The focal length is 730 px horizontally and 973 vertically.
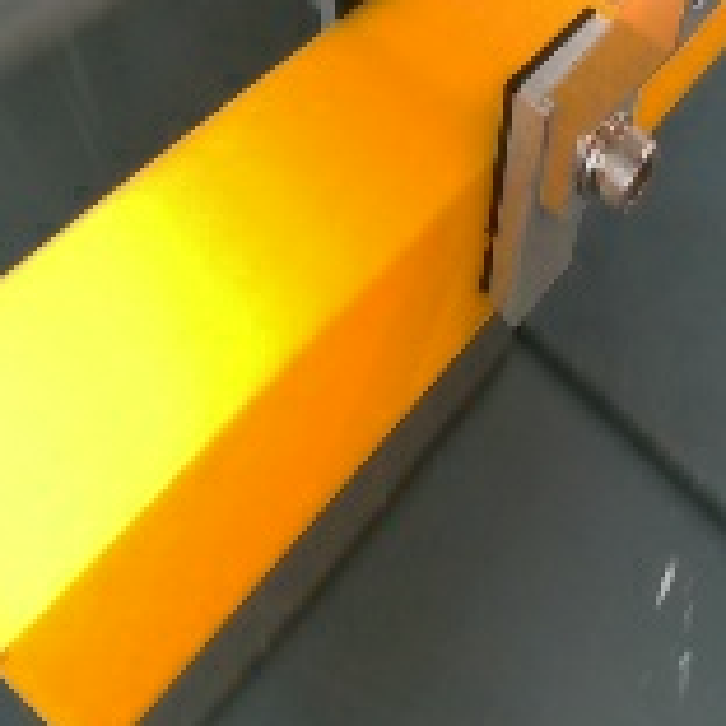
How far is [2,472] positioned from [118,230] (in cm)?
3.4

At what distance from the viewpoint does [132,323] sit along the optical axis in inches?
4.39

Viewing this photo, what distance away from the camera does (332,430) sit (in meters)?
0.127

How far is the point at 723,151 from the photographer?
1.116 feet

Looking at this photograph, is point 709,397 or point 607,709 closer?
point 607,709

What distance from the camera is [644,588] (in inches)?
13.22

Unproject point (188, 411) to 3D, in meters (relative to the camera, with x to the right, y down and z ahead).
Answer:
(-0.025, 0.005, 0.105)

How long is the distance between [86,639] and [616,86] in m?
0.101

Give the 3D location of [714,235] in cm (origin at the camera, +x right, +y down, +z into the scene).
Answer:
(17.0, -4.6, 34.3)

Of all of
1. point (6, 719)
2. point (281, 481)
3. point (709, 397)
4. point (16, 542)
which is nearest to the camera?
point (16, 542)

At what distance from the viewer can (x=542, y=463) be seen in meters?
0.369

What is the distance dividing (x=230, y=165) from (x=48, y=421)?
0.145 feet

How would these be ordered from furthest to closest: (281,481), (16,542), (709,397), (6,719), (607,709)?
(709,397) > (607,709) > (6,719) > (281,481) > (16,542)

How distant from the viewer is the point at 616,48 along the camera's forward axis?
0.112 meters

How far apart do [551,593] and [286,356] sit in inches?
10.34

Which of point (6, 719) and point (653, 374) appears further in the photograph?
point (653, 374)

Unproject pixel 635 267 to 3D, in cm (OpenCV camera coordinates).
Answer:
(13.8, -3.6, 36.2)

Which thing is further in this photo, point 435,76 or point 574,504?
point 574,504

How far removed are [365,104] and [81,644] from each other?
8.2 cm

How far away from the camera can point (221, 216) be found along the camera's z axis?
0.398 feet

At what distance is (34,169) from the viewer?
0.272 meters

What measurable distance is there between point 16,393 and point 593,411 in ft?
1.064

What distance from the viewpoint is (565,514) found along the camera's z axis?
356 millimetres
